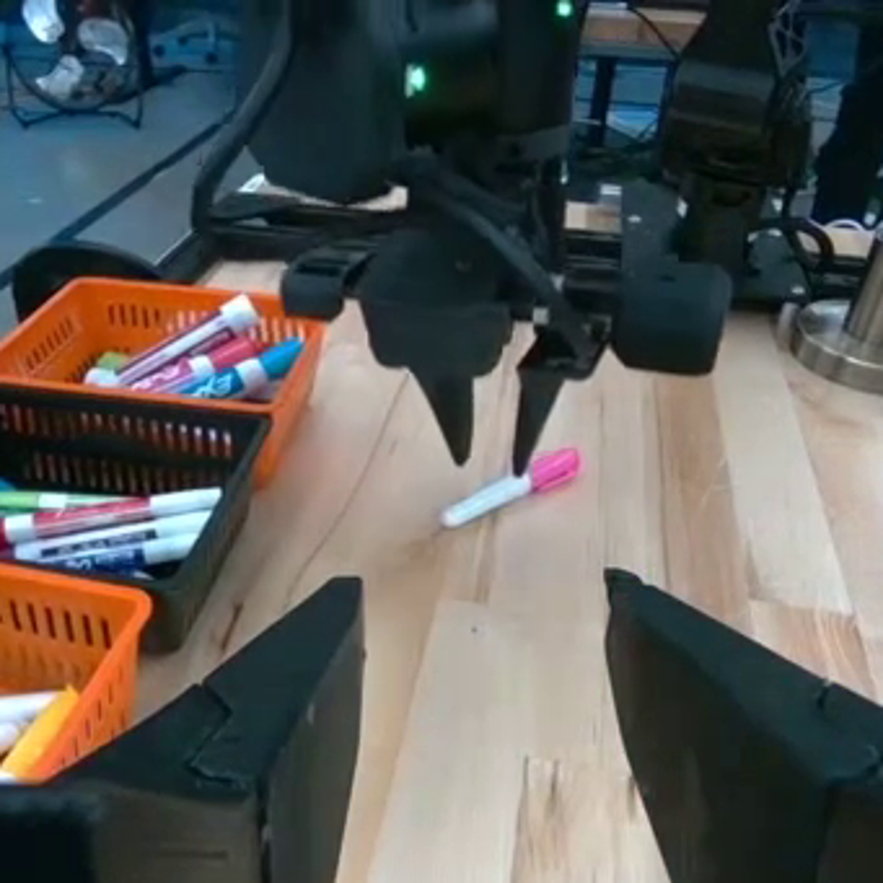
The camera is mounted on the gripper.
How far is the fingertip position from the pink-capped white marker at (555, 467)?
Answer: approximately 31.6 cm
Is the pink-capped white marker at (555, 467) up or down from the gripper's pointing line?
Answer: down
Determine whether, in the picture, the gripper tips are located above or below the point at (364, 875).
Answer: above
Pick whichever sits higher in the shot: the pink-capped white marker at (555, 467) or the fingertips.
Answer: the pink-capped white marker at (555, 467)
